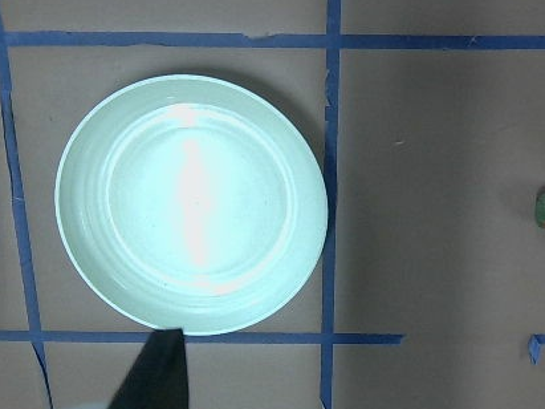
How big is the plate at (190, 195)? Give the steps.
Actual size: about 19.9 cm
Edges: (94, 108), (287, 302)
Size in the image = sqrt((287 - 94)^2 + (302 - 108)^2) = 274 px
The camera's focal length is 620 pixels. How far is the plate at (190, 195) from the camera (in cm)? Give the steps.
Distance from the camera = focal length * actual size / size in the image = 620 * 19.9 / 274 = 45.0 cm
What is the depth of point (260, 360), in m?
0.514
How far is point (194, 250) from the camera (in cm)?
47.8
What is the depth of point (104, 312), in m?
0.500
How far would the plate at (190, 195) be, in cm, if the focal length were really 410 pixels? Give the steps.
Distance from the camera = focal length * actual size / size in the image = 410 * 19.9 / 274 = 29.8 cm
